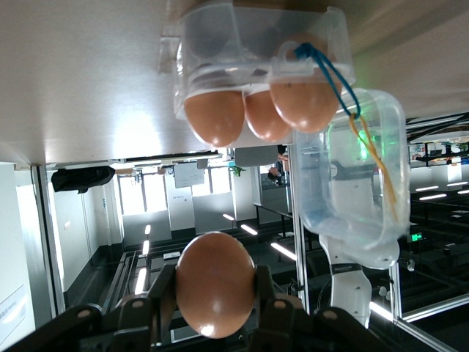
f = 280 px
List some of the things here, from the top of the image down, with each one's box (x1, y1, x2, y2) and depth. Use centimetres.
- clear plastic egg carton: [174, 1, 355, 115]; 13.9 cm
- blue rubber band: [294, 43, 361, 120]; 13.7 cm
- clear plastic egg carton: [291, 89, 410, 249]; 19.6 cm
- yellow rubber band: [349, 114, 399, 221]; 16.1 cm

